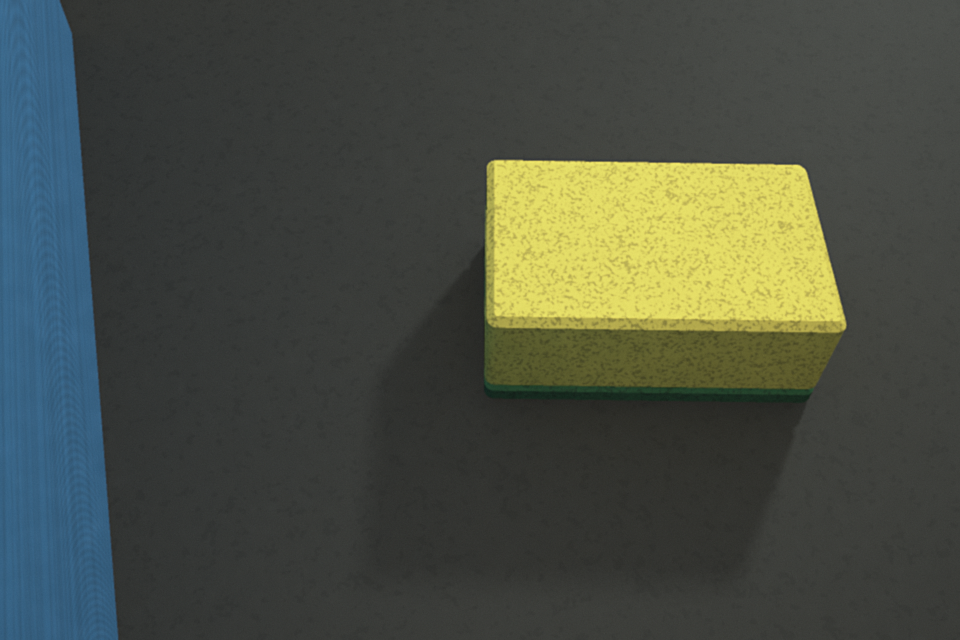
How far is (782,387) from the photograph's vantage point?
0.268 meters

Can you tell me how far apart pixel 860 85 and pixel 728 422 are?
15.3 centimetres

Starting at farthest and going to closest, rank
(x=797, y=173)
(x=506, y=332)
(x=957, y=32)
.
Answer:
(x=957, y=32) > (x=797, y=173) > (x=506, y=332)

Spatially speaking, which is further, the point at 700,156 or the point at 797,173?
the point at 700,156

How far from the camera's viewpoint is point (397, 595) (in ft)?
0.792

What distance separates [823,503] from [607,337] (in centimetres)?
7.1

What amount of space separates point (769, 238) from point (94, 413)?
0.182 metres

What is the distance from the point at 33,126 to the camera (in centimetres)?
26.6

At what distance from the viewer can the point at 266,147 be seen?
332 millimetres

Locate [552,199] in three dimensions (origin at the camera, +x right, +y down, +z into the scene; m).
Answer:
(0.019, -0.032, 0.271)

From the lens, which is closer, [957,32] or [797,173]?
[797,173]

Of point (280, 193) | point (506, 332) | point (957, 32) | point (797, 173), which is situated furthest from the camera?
point (957, 32)

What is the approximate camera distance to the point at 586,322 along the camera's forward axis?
0.247m

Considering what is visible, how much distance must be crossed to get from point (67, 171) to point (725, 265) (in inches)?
7.55

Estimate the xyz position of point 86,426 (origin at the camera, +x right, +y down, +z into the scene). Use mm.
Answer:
(-98, 26, 250)

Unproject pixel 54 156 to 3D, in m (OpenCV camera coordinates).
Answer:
(-0.120, -0.046, 0.284)

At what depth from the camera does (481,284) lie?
29.9 centimetres

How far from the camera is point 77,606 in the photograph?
8.11 inches

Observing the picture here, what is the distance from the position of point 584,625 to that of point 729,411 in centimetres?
7.3

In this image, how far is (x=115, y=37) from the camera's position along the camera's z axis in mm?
364

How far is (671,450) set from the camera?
266 mm

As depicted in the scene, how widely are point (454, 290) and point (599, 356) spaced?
5.8 cm

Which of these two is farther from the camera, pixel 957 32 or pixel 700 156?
pixel 957 32
